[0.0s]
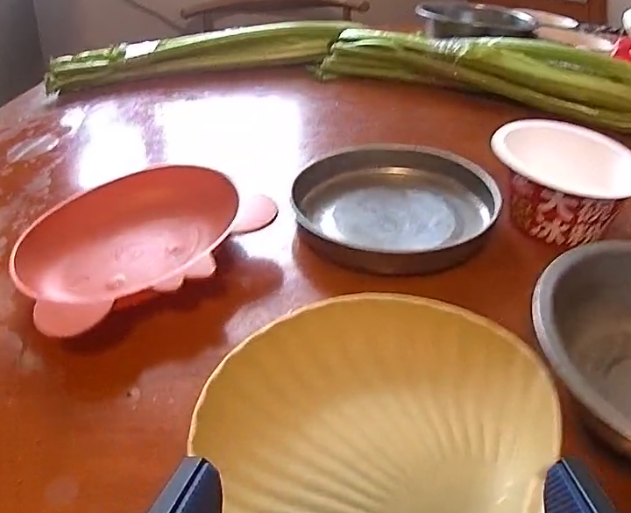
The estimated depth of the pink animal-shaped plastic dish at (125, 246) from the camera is 34 cm.
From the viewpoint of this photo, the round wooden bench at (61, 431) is 23 cm away.
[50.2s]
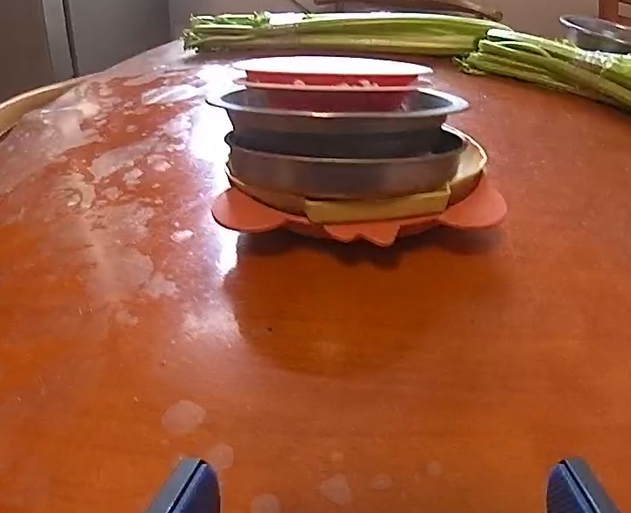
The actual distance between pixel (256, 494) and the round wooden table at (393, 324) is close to 11 cm.
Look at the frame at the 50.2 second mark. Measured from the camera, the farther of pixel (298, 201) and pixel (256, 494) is pixel (298, 201).
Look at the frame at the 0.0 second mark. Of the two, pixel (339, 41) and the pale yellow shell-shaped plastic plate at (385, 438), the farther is pixel (339, 41).
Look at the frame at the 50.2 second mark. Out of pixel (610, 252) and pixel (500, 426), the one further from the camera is pixel (610, 252).
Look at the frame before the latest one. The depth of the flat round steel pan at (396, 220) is 36 cm.
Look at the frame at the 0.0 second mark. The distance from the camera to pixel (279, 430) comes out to 22 cm.
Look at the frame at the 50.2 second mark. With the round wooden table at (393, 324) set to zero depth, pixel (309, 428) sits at -5 cm.
